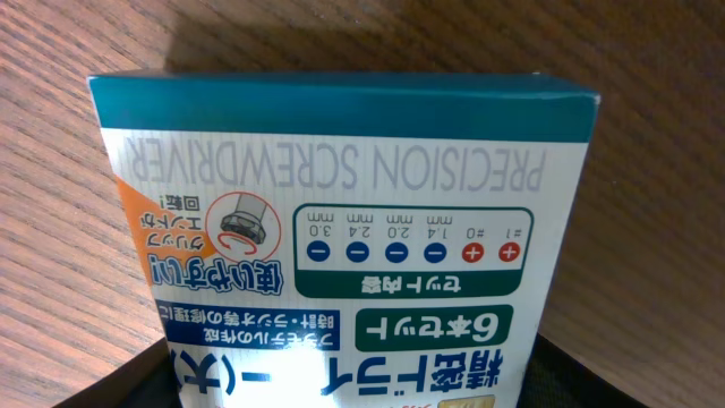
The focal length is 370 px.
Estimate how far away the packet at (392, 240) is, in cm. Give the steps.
Actual span ≈ 7.0 cm
Opposite edges: (134, 239), (560, 242)
Span in pixels = √((560 − 134)² + (242 − 239)²) = 426 px
Depth = focal length × actual span ÷ span in pixels = 370 × 7.0 ÷ 426 = 6.1 cm
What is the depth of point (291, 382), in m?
0.07
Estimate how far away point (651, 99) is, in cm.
7.2
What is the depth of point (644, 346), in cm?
9.6
